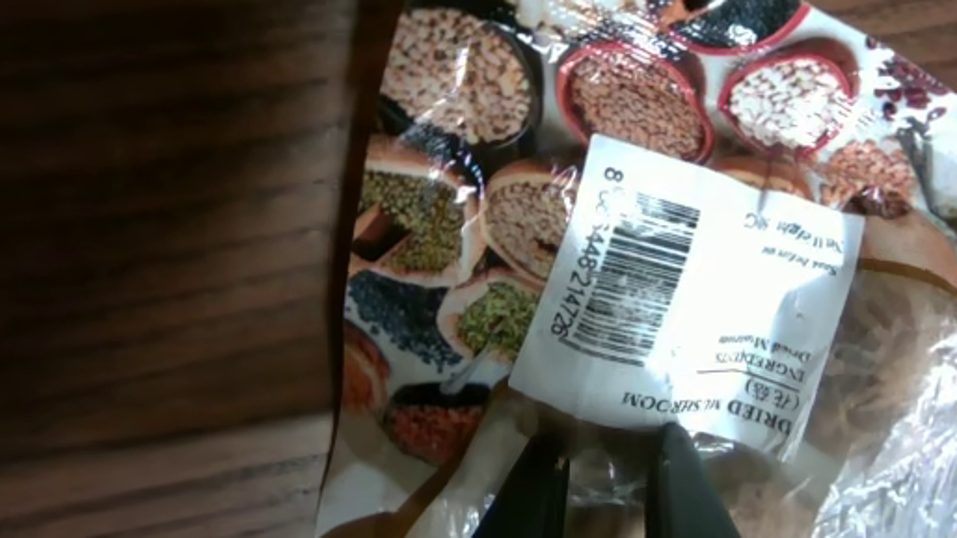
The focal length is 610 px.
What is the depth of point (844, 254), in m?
0.094
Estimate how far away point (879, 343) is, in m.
0.093
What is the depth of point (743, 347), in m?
0.091
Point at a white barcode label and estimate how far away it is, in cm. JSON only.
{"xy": [699, 289], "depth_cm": 8.9}
